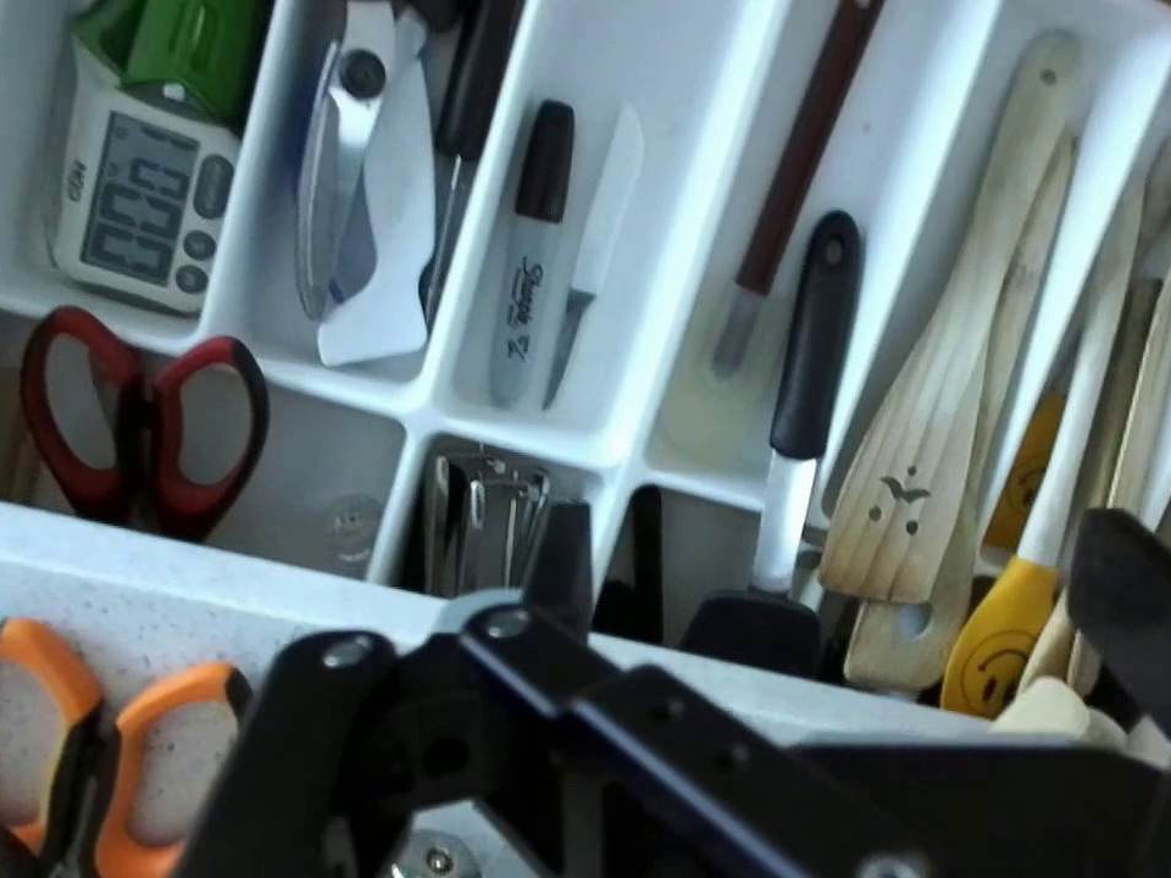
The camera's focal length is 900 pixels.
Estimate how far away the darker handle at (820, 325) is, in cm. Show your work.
Real span ≈ 12.4 cm
Edges: (792, 459), (845, 213)
Span in pixels = √((845 − 792)² + (459 − 213)²) = 252 px
Depth = focal length × real span ÷ span in pixels = 900 × 12.4 ÷ 252 = 44.3 cm
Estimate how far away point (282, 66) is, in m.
0.353
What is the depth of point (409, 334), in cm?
40.3
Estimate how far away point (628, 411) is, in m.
0.421
